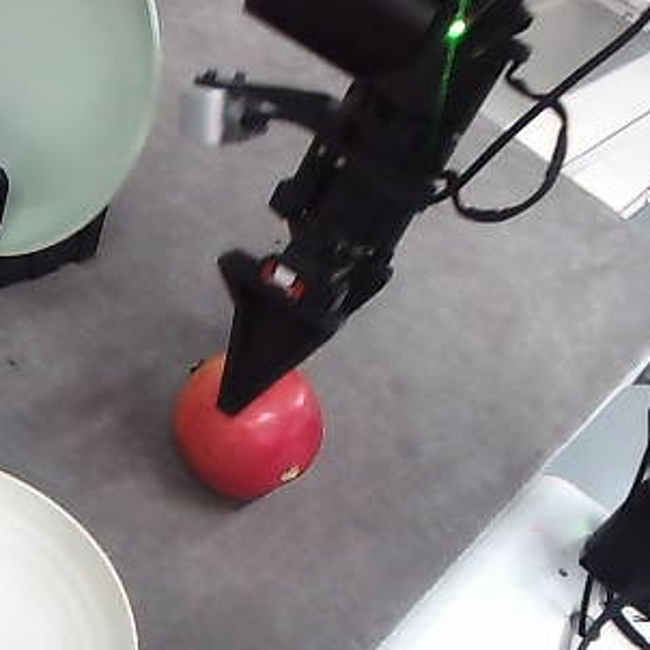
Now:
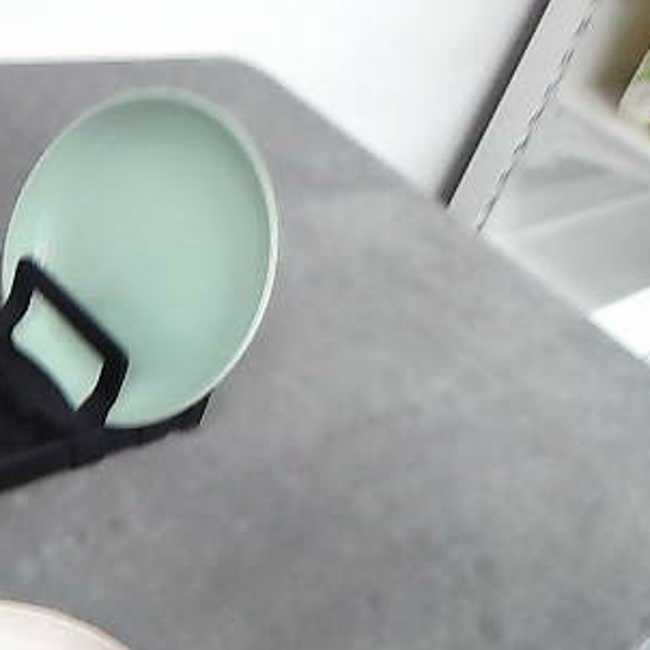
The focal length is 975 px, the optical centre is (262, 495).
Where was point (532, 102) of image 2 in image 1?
out of view
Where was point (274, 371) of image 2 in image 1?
[172, 193]
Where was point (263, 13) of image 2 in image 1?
out of view
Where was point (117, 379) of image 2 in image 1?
out of view
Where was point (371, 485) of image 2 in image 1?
hidden
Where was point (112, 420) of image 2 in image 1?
out of view
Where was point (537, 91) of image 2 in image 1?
out of view
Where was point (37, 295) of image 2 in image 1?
out of view
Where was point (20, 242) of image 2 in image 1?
out of view
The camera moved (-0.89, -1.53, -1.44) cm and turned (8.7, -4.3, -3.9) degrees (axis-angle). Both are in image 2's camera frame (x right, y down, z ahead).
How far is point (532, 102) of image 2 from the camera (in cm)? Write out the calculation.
Match in image 1: out of view, so can't triangulate
Depth ≈ 165.0 cm
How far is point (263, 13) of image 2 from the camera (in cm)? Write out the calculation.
Match in image 1: out of view, so can't triangulate
Depth ≈ 119.1 cm
